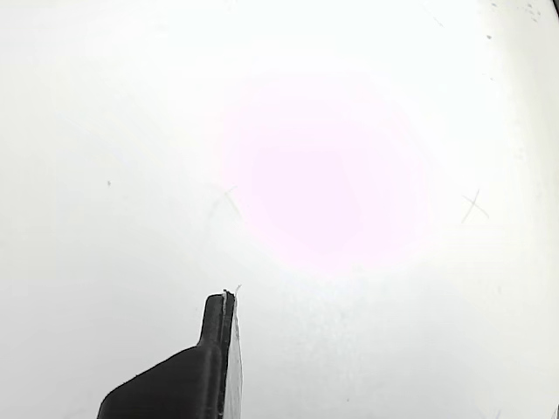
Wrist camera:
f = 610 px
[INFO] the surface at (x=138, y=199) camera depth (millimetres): 211
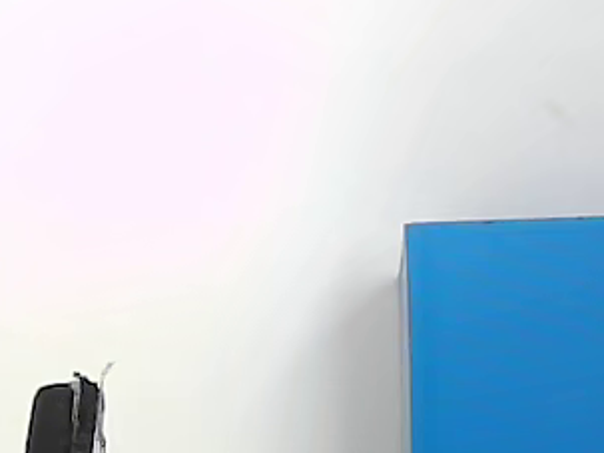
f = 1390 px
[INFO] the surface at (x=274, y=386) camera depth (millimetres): 237
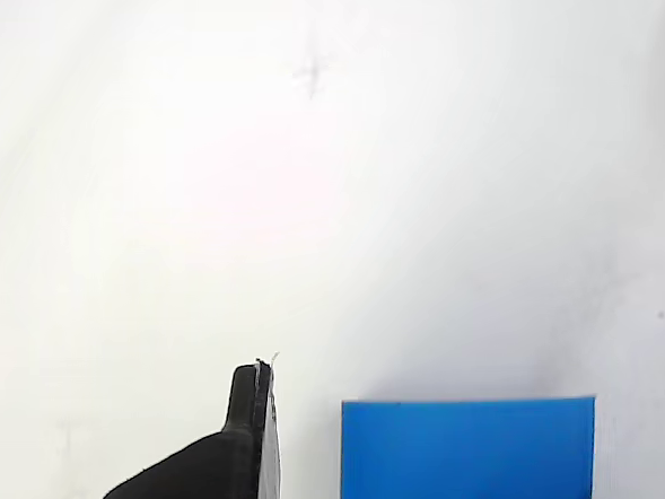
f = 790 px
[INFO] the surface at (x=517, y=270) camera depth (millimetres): 200
